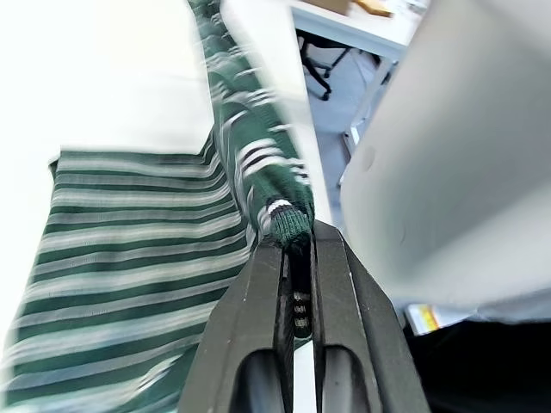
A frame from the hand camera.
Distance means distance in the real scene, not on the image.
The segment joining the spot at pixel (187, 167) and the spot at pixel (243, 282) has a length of 9.0 inches.
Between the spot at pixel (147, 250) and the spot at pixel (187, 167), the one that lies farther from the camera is the spot at pixel (187, 167).
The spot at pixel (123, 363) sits 6.9 inches from the camera.
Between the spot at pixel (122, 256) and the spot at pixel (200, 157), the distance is 5.1 inches.
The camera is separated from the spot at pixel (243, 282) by 2.6 inches.
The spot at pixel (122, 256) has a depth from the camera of 8.3 inches.
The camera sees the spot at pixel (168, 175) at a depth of 10.2 inches.
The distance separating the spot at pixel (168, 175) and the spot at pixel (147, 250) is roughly 3.2 inches.
